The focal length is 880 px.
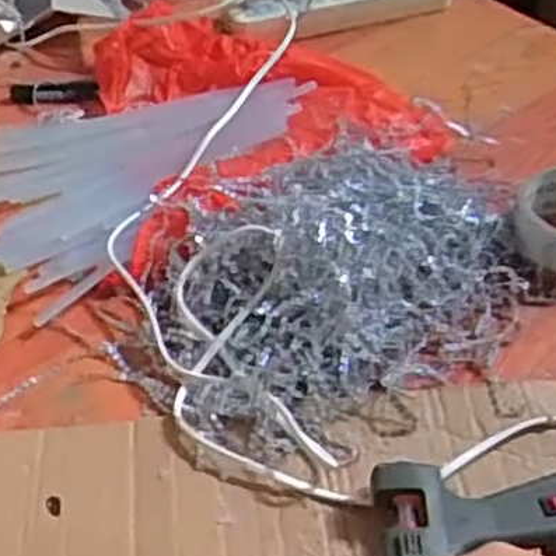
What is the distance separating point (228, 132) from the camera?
0.712 m

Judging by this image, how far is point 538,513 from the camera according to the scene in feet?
1.505

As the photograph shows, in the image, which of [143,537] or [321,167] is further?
[321,167]

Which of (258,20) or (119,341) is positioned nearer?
(119,341)

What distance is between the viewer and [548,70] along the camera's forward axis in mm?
824

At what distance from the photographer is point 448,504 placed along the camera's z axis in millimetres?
461

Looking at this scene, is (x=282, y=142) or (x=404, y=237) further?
(x=282, y=142)

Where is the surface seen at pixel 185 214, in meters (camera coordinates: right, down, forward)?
(-0.066, -0.045, 0.625)

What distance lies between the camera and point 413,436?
0.521 metres

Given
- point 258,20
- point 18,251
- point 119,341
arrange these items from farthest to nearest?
point 258,20
point 18,251
point 119,341

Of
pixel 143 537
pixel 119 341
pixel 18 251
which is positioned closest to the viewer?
pixel 143 537

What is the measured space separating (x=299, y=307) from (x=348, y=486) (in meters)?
0.110

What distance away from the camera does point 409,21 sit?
900mm

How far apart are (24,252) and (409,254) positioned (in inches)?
11.08

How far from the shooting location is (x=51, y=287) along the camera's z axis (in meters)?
0.618

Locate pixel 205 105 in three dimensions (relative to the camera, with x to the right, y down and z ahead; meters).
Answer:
(-0.064, -0.149, 0.761)

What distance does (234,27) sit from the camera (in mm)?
856

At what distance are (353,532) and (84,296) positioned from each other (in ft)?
0.839

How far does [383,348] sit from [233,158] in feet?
0.743

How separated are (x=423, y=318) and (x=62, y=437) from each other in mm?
242

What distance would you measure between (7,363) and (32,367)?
0.060 feet

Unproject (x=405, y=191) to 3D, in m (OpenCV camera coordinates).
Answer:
(0.089, -0.061, 0.627)

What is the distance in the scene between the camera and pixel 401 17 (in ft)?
2.993
